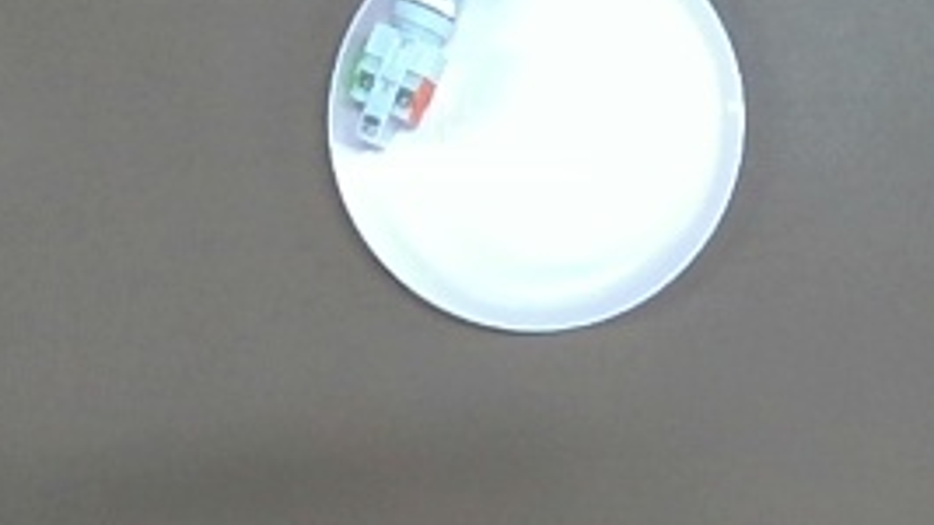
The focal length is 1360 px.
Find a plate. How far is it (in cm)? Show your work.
Position in the image: (561, 176)
Endpoints: (330, 120), (743, 120)
Size in the image = 743 − 330 = 413 px
Real size ≈ 18.4 cm
Distance = focal length × real size / size in the image = 1360 × 18.4 / 413 = 60.6 cm
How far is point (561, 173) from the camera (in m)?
0.615
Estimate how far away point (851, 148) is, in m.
0.612
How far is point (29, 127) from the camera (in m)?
0.621
